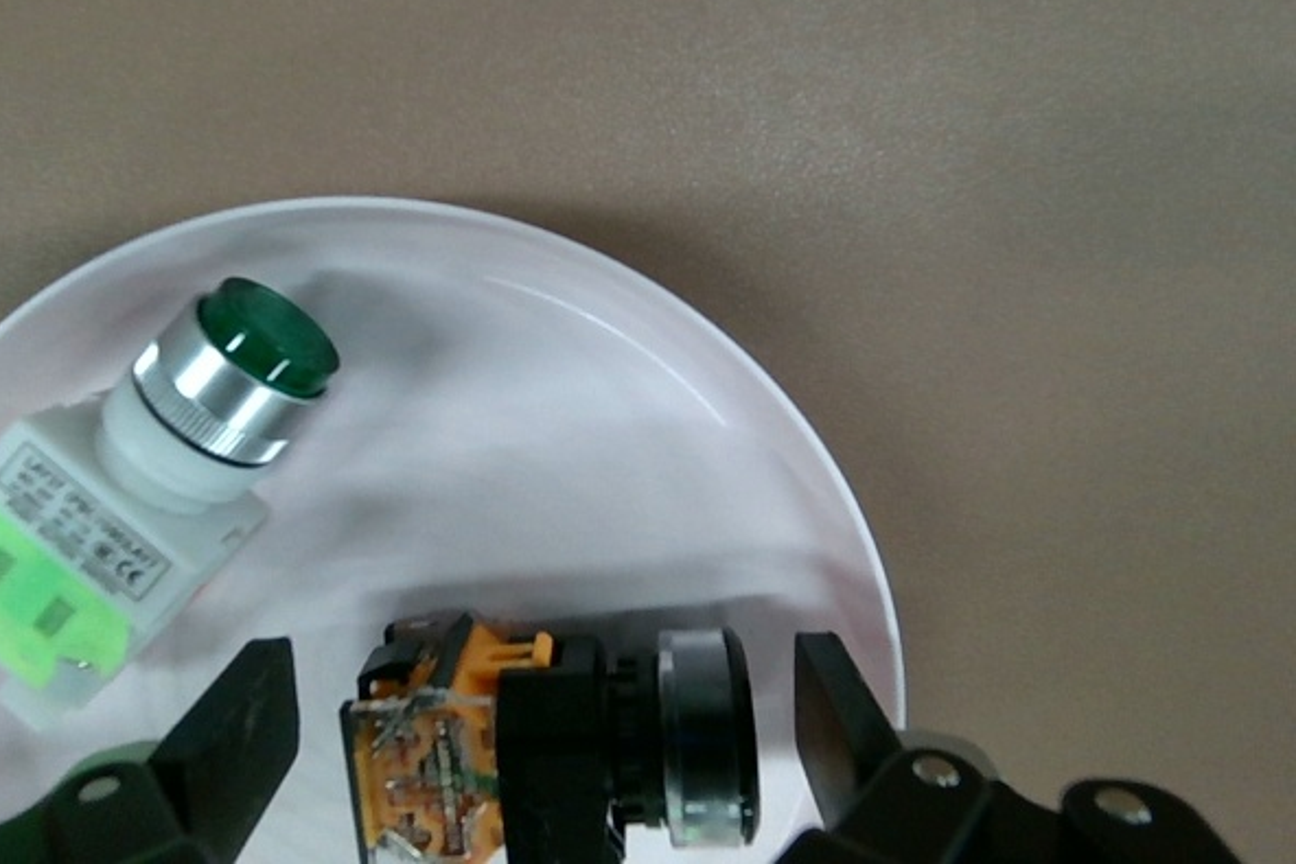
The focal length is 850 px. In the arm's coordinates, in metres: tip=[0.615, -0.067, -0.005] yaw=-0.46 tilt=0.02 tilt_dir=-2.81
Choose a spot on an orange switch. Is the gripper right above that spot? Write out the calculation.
Orange switch: pixel (550, 742)
Spot straight below the gripper: (544, 650)
Gap right in the image ≈ 0.003 m
Gap up in the image ≈ -0.002 m
Image right, in the arm's axes = (cos(yaw), sin(yaw)) = (cos(-0.46), sin(-0.46)) = (0.896, -0.444)
Image up, in the arm's axes = (-sin(yaw), cos(yaw)) = (0.444, 0.896)
Move = gap right · image right + gap up · image up = 0.003 · (0.896, -0.444) + (-0.002) · (0.444, 0.896) = (0.002, -0.003) m
Target = tip + move = (0.615, -0.067) + (0.002, -0.003) = (0.617, -0.070) m
Length of the move = √(0.002² + (-0.003)²) = 0.004 m
Lined up (within 0.02 m)? 0.004 < 0.02, so yes
